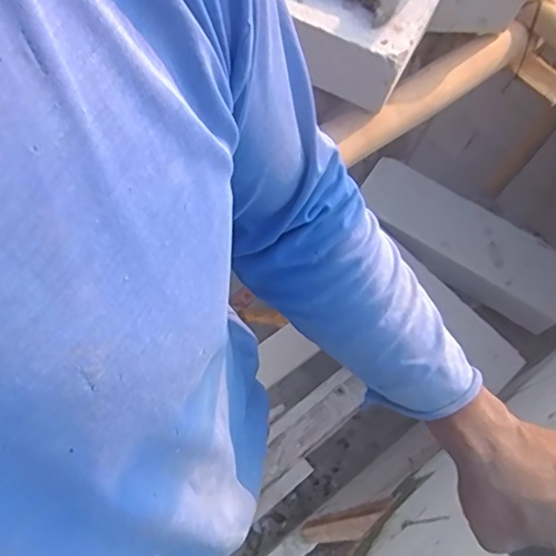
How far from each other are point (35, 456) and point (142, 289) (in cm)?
6.6

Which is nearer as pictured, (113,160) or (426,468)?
(113,160)

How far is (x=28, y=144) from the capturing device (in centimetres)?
14.0

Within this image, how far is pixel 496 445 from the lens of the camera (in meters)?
0.378

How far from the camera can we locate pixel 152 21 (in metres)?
0.172

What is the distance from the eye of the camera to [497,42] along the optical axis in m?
0.947

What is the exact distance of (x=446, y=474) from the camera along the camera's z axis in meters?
1.246

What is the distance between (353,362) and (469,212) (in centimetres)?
122.1

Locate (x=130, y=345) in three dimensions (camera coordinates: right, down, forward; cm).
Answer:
(-4.9, 2.3, 17.9)

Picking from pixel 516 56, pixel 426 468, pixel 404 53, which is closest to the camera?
pixel 404 53

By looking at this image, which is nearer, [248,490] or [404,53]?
[248,490]

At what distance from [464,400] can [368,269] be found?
0.107 meters

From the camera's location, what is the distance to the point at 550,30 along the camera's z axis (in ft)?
3.292

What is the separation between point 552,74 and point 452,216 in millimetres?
532

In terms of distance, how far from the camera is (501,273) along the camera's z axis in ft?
4.744

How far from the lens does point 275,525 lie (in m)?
2.466

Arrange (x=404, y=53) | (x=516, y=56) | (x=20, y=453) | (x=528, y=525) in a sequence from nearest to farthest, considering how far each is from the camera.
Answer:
1. (x=20, y=453)
2. (x=528, y=525)
3. (x=404, y=53)
4. (x=516, y=56)

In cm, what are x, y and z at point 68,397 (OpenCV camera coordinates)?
(-6.6, 3.8, 16.8)

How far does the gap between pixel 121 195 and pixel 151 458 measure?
12.0cm

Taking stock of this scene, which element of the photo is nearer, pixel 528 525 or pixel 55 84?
pixel 55 84

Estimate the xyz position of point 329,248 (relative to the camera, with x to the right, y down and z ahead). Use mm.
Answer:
(31, -18, 365)

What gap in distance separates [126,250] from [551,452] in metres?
0.338

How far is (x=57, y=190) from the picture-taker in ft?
0.485
